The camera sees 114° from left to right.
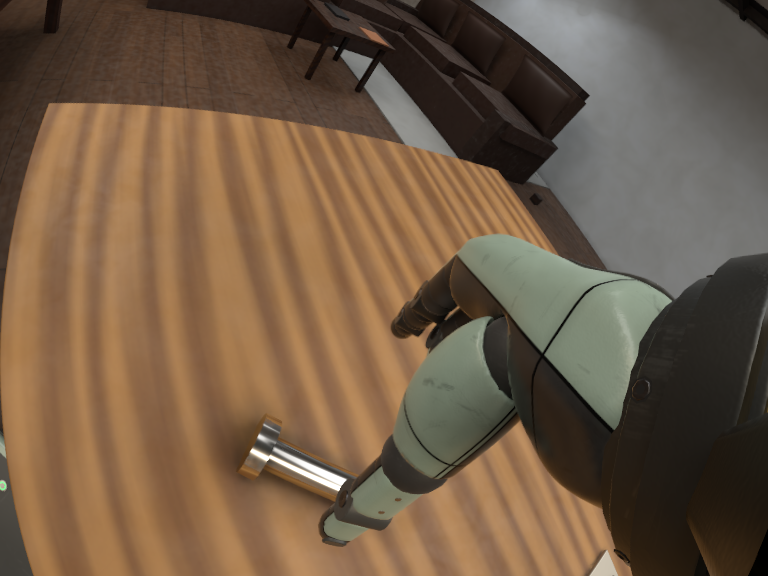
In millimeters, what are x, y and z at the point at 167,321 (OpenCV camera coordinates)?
(-154, 24, 244)

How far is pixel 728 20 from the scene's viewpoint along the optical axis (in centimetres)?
202.9

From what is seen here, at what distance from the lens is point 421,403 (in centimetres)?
9.4

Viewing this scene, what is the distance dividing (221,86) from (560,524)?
238.5 cm

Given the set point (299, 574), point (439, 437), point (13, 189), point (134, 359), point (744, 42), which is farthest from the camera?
point (744, 42)

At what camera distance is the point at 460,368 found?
88 mm

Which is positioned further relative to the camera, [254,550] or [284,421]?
[284,421]

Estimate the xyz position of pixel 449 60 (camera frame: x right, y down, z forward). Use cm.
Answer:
(57.8, -200.6, 296.0)

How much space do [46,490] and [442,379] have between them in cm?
23.1

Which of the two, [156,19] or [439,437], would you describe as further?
[156,19]

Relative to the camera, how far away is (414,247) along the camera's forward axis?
0.448m

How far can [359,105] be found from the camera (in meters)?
2.607

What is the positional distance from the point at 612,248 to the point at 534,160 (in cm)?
129.8

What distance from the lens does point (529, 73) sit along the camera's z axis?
2876 millimetres

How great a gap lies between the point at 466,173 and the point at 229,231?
48.1 centimetres

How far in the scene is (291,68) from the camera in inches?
96.58

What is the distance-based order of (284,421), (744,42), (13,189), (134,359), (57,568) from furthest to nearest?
(744,42)
(13,189)
(284,421)
(134,359)
(57,568)

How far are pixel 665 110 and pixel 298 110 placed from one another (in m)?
3.474

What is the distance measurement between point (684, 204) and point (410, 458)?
160.34 inches

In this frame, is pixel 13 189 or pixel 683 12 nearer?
pixel 13 189

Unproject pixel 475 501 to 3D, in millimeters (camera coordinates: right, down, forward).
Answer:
(78, 182, 288)

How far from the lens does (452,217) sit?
1.775 ft

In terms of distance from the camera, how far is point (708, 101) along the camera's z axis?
246.3cm
